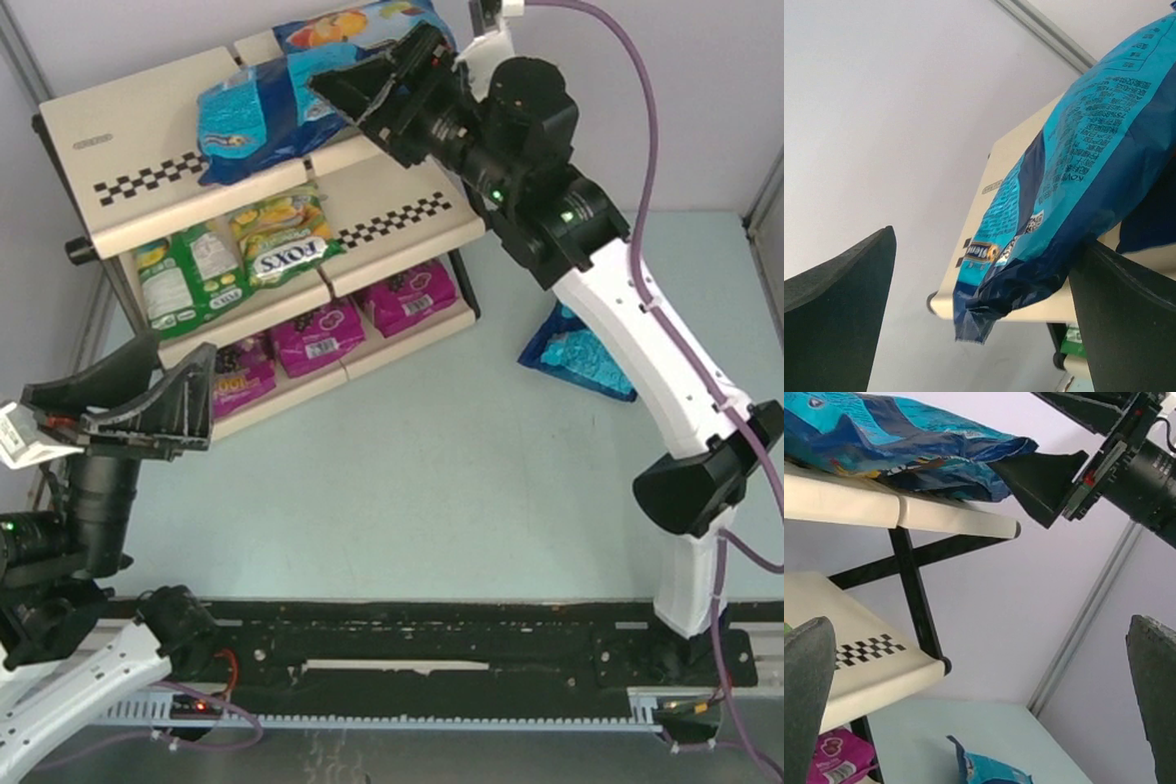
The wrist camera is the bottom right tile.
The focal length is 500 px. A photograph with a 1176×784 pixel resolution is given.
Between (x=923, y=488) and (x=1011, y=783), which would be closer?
(x=923, y=488)

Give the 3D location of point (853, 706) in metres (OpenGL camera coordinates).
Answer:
(-0.122, -0.114, -0.490)

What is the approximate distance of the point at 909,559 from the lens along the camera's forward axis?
0.655 metres

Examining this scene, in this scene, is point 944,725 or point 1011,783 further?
point 944,725

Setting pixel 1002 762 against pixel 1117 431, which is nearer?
pixel 1117 431

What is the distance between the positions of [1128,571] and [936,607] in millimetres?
446

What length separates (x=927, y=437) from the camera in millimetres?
343

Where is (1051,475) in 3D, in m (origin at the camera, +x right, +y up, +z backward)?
(0.060, 0.094, -0.413)

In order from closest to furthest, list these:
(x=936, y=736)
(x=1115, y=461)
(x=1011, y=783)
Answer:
(x=1115, y=461), (x=1011, y=783), (x=936, y=736)

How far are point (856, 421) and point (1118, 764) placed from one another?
0.920m

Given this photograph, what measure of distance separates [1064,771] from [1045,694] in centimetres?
22.1

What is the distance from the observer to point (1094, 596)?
112.8 cm

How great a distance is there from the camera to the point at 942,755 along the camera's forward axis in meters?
0.869

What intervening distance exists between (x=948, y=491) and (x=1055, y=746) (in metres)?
0.753

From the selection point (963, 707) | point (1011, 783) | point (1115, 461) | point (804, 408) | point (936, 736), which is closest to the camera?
point (804, 408)

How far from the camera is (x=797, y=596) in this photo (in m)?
0.619

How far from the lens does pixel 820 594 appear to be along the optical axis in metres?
0.658

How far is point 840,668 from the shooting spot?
0.532m

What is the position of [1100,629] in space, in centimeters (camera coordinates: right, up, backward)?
(27.0, -9.2, -112.3)

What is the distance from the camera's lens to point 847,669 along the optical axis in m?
0.534

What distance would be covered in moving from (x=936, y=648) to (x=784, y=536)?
0.939 feet

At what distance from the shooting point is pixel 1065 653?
3.819 ft

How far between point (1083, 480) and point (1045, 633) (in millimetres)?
770
